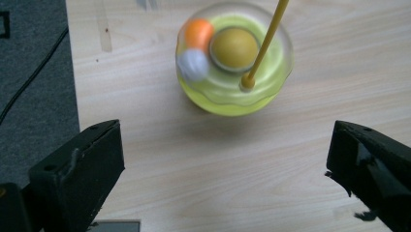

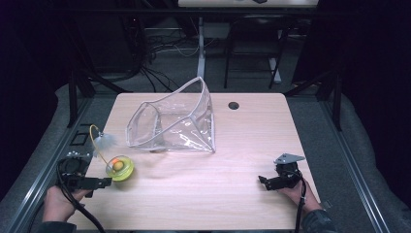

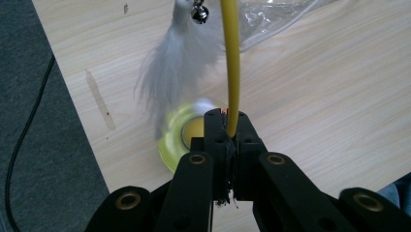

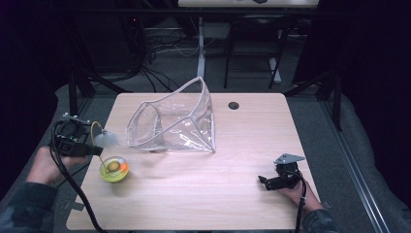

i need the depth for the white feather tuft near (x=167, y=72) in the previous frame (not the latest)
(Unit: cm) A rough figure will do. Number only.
29
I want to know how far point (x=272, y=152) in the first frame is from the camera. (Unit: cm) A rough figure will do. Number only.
20
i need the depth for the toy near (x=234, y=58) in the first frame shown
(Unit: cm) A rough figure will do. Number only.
14
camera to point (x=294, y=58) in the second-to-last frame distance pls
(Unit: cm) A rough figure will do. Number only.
31
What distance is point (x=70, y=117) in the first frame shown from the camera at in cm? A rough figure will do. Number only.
81
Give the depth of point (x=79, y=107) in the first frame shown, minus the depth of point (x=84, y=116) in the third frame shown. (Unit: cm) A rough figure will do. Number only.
-8
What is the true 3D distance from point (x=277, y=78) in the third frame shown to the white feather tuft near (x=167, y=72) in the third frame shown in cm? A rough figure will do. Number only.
16
